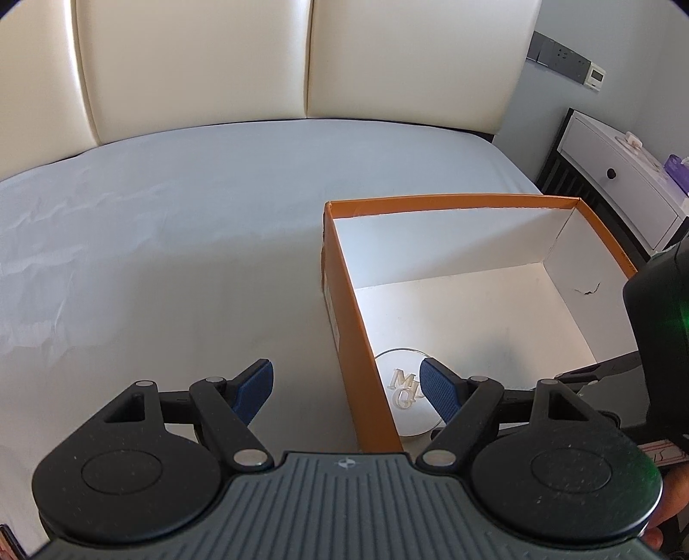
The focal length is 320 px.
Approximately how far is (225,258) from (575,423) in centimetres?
35.1

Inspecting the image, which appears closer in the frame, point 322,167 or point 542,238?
point 542,238

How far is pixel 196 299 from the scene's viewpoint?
0.308 meters

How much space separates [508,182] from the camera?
1.693ft

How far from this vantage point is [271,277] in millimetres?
334

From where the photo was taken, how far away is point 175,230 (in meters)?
0.367

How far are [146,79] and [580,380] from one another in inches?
29.48

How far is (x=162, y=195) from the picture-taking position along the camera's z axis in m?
0.409

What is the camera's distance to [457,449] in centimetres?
6.2

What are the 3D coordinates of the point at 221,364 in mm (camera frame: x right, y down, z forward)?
(-113, 68, 269)

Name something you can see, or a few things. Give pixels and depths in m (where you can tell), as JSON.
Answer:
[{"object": "cream headboard", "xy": [193, 65], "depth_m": 0.436}, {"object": "grey bed sheet", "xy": [172, 241], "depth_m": 0.355}, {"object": "round white tin", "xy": [398, 366], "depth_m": 0.253}, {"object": "orange box", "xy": [431, 200], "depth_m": 0.257}, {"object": "white nightstand", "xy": [620, 181]}]

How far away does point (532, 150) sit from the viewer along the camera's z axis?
2.600 ft

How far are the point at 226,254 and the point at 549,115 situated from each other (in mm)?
929

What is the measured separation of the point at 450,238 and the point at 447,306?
7.2 cm

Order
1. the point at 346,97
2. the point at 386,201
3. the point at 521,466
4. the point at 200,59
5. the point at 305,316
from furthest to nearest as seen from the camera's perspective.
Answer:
the point at 346,97 → the point at 200,59 → the point at 305,316 → the point at 386,201 → the point at 521,466

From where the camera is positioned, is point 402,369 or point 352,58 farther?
point 352,58

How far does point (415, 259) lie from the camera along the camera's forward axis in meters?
0.313

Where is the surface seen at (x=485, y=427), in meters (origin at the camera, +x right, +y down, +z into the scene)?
(0.036, 0.036, 0.072)
